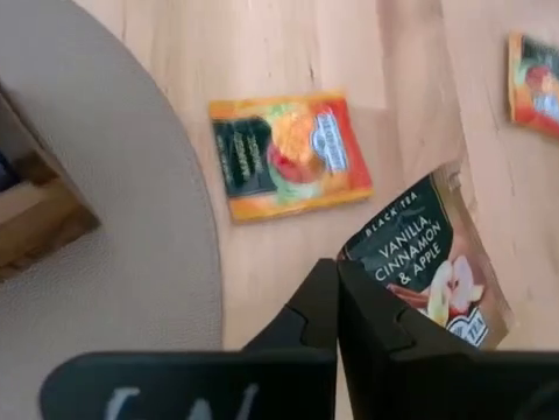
measured depth of the pale beige tea sachet @ (439, 271): 125 mm
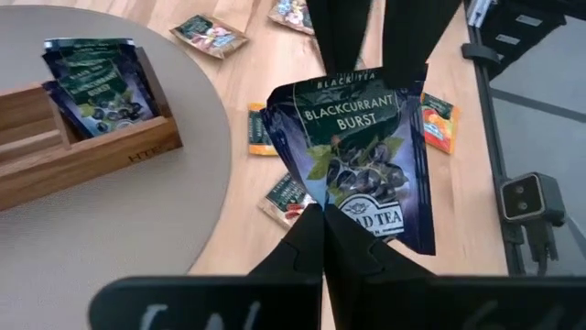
measured depth of the dark blue tea sachet @ (357, 156): 108 mm
